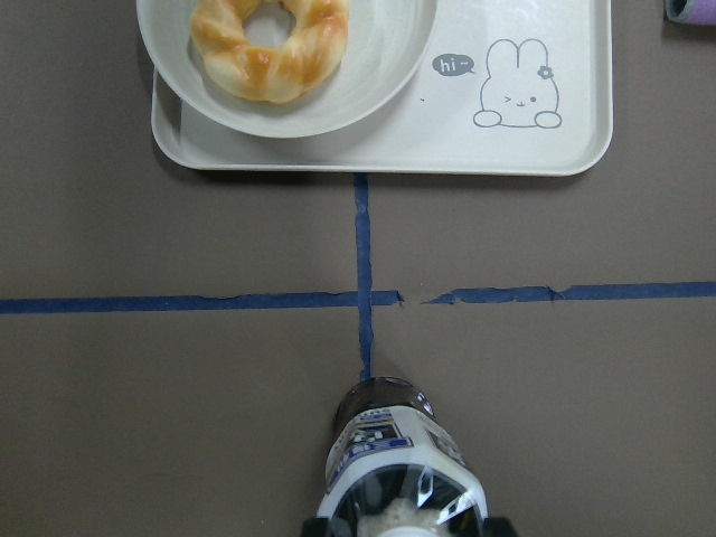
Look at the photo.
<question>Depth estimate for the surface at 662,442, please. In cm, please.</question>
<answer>The surface at 662,442 sits about 34.5cm away.</answer>
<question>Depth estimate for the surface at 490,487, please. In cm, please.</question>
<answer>The surface at 490,487 sits about 34.5cm away.</answer>
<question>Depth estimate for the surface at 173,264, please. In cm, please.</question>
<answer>The surface at 173,264 sits about 35.8cm away.</answer>
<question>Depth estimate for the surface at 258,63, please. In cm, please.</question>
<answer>The surface at 258,63 sits about 33.3cm away.</answer>
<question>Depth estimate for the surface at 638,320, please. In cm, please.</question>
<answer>The surface at 638,320 sits about 35.0cm away.</answer>
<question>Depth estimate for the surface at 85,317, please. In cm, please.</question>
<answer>The surface at 85,317 sits about 35.7cm away.</answer>
